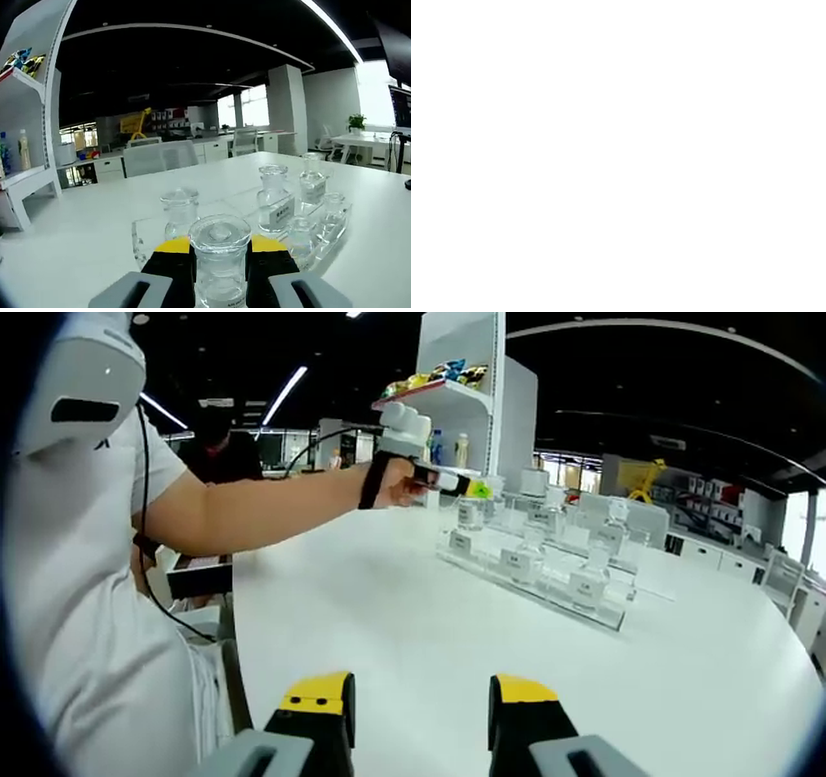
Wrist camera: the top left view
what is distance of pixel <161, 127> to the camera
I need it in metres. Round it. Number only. 5.16
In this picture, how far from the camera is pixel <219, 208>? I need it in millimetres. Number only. 418
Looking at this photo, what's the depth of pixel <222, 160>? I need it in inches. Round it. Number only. 40
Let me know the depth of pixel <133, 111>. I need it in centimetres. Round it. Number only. 496
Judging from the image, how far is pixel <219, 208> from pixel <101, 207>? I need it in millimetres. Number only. 399
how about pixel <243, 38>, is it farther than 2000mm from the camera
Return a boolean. True
